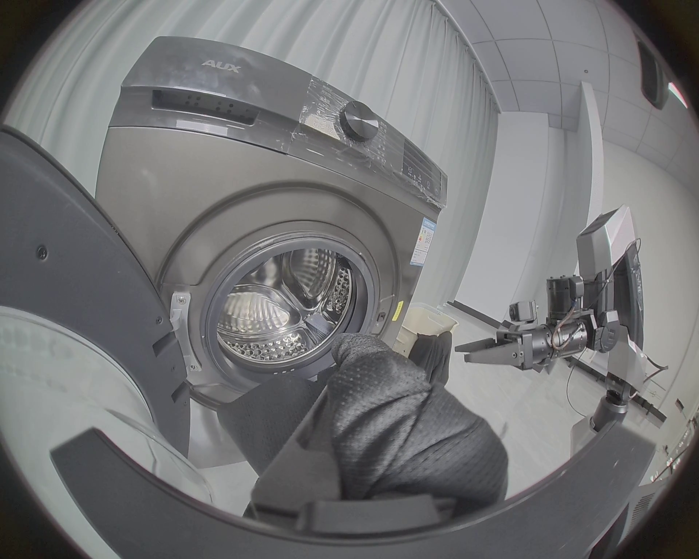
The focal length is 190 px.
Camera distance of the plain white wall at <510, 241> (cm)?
182.1 centimetres.
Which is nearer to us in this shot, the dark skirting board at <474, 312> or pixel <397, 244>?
Pixel <397, 244>.
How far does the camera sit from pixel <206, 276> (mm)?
202 millimetres.
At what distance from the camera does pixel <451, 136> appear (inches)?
45.6 inches.
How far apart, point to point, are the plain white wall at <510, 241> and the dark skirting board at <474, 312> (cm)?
99.5 centimetres.
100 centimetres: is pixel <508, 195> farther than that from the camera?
Yes.
